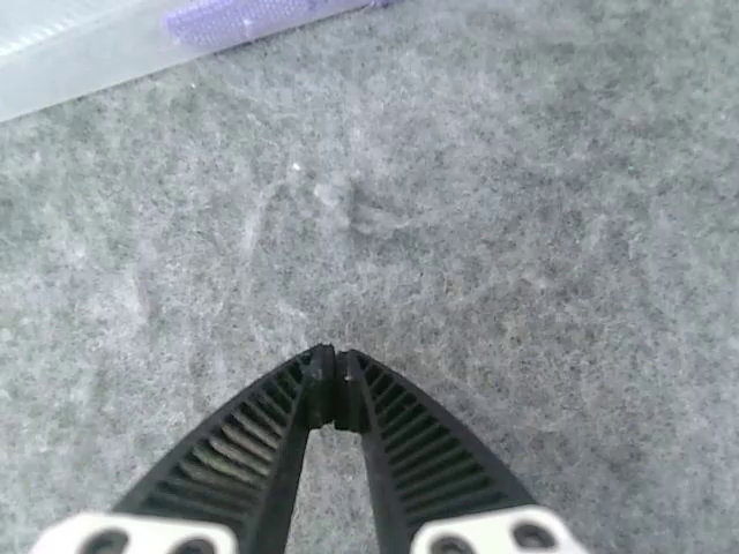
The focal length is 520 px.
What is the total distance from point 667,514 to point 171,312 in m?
0.172

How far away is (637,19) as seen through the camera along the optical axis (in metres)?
0.173

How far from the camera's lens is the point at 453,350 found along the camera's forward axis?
0.172 meters

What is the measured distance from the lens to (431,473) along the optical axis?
91 millimetres

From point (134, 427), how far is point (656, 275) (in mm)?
181

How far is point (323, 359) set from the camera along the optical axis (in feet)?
0.413

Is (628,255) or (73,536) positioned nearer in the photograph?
(73,536)

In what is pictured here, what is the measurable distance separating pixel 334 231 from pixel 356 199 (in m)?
0.013

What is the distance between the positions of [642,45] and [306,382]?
154 mm

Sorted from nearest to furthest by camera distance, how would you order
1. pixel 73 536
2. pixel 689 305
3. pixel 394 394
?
1. pixel 73 536
2. pixel 394 394
3. pixel 689 305

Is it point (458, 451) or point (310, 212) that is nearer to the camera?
point (458, 451)

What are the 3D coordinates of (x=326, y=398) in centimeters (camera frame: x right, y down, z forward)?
(-0.9, 3.0, 12.3)

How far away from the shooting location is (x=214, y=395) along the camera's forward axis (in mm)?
181

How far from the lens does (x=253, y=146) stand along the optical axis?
188mm

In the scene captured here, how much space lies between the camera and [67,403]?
187mm

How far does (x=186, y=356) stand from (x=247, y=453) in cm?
9.6

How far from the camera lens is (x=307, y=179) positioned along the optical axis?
18.3 centimetres

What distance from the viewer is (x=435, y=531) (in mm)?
73

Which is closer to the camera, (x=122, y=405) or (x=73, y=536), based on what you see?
(x=73, y=536)

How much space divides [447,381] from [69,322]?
136 millimetres

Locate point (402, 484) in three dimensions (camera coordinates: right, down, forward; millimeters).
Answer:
(7, 36, 89)

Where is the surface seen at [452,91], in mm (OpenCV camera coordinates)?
(30, -62, 179)

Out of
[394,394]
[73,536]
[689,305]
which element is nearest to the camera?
[73,536]
